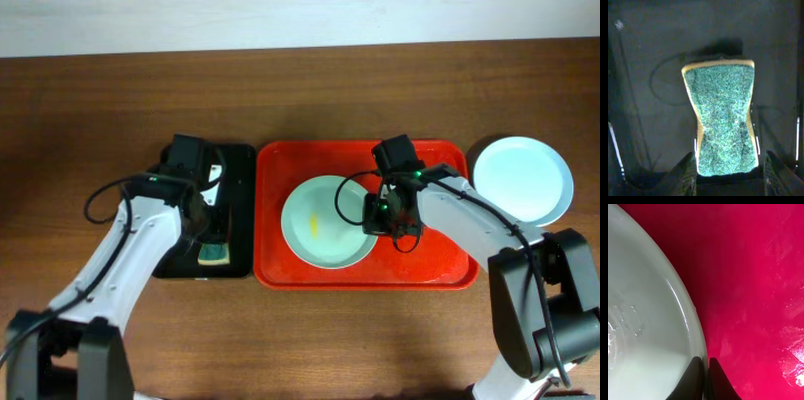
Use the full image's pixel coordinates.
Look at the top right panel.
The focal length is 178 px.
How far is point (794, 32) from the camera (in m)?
0.15
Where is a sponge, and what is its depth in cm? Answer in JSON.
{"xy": [722, 120], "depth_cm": 13.6}
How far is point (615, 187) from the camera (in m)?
0.16
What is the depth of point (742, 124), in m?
0.14
